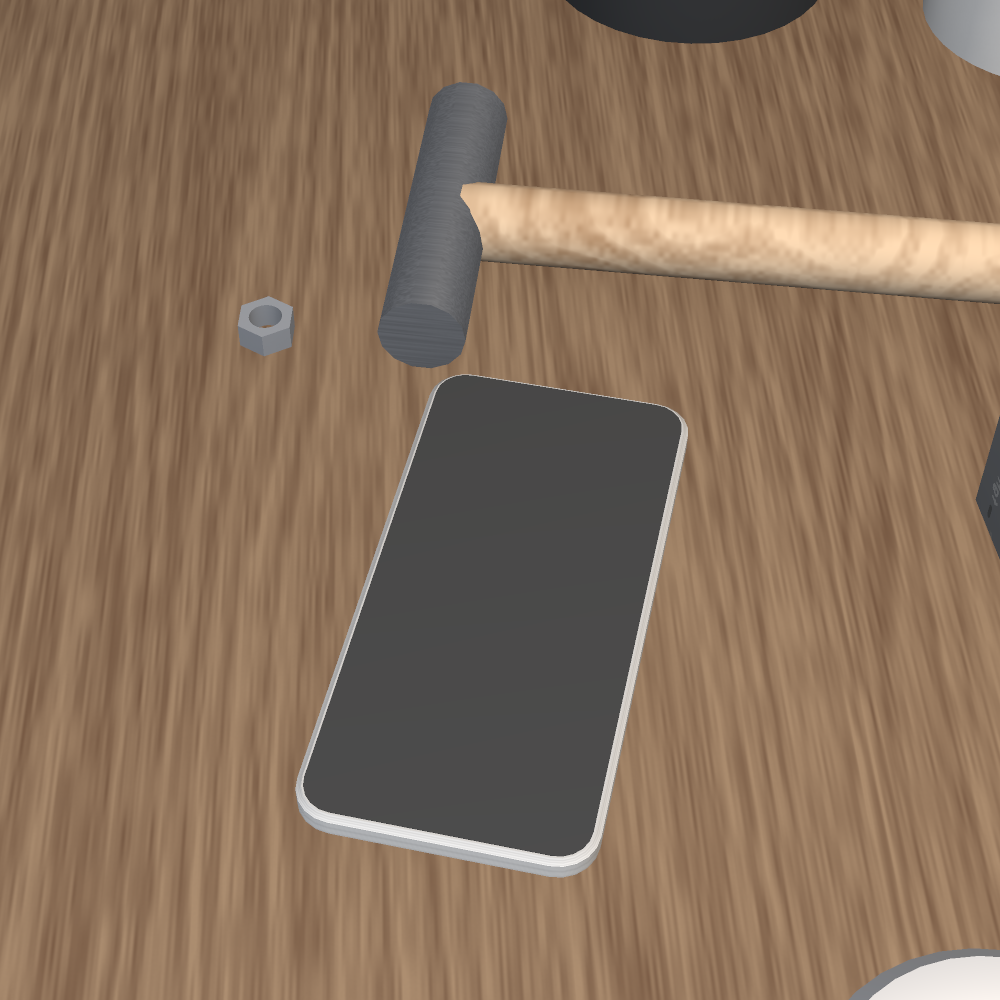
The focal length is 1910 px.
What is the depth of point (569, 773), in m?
0.48
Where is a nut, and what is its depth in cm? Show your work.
Position in the image: (263, 317)
Edge pixels: (238, 326), (294, 326)
Span in the image = 294 - 238 = 56 px
Physical span: about 1.7 cm
Depth = focal length * physical span / span in the image = 1910 * 1.7 / 56 = 58.0 cm
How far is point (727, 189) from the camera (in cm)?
64.7
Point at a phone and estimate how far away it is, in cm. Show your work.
Position in the image: (500, 629)
Edge pixels: (362, 590), (642, 651)
Span in the image = sqrt((642 - 362)^2 + (651 - 590)^2) = 287 px
Physical span: about 7.8 cm
Depth = focal length * physical span / span in the image = 1910 * 7.8 / 287 = 51.9 cm
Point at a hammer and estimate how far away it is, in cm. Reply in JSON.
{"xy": [636, 237], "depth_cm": 59.9}
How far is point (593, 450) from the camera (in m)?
0.56
